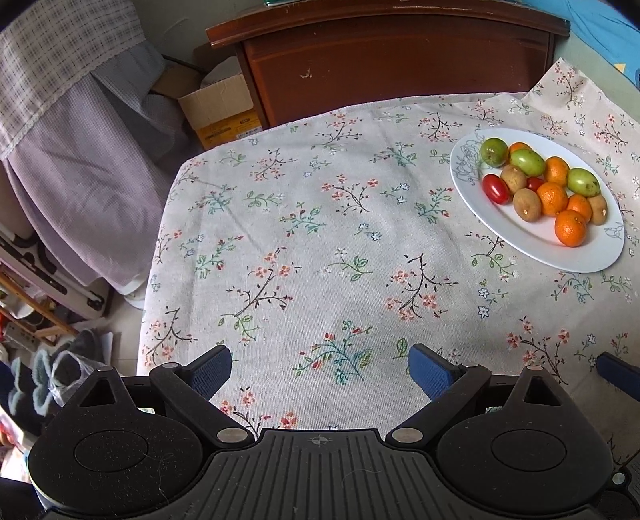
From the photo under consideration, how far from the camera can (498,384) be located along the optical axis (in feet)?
0.272

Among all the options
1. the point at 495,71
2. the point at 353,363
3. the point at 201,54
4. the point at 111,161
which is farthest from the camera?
the point at 201,54

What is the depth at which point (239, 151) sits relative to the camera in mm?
345

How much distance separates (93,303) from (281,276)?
0.722 m

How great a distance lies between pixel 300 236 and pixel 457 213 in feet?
0.460

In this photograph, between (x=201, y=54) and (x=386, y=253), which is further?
(x=201, y=54)

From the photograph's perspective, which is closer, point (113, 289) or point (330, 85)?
point (330, 85)

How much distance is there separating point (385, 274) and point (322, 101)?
0.255 metres

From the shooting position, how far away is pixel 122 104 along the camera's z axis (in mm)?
336

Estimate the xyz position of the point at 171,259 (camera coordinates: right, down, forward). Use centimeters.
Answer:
(-14.6, -1.6, 26.6)

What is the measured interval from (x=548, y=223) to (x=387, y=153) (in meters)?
0.180

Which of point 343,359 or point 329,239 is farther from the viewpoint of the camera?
point 329,239

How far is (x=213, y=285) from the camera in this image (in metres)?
0.244

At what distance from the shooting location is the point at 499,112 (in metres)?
0.317

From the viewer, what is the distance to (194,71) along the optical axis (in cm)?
55.7

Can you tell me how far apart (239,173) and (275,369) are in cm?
23.4

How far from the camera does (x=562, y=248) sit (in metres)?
0.191

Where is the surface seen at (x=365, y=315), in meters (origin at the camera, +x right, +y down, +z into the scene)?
(0.032, 0.028, 0.207)

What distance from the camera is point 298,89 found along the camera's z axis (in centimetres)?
31.8

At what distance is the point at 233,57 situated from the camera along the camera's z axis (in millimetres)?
537

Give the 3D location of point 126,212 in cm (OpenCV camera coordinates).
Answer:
(-35.3, -11.6, 45.3)

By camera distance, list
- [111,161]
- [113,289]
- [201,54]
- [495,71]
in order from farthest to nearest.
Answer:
[113,289] > [201,54] > [111,161] > [495,71]

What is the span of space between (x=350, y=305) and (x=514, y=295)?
0.126m
